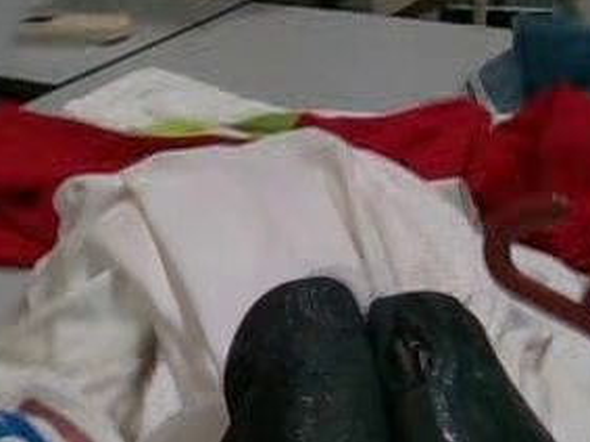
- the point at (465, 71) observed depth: 29 in
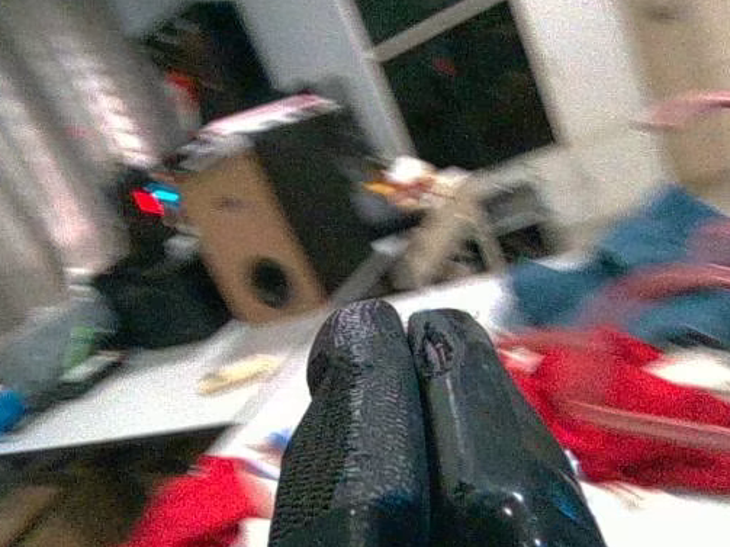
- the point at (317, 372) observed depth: 3 in
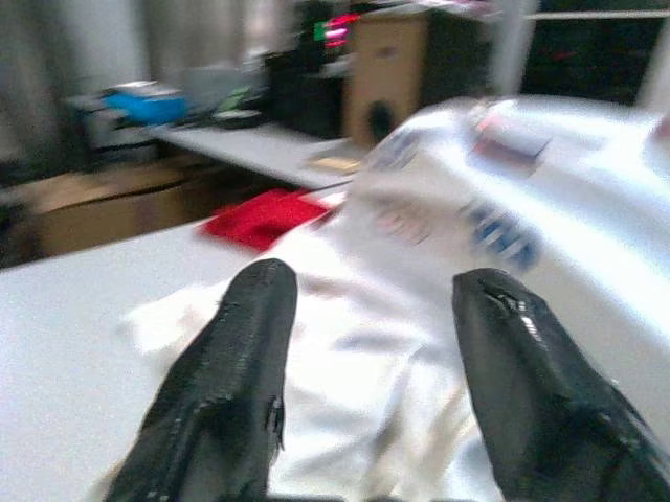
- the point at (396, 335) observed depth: 12 in
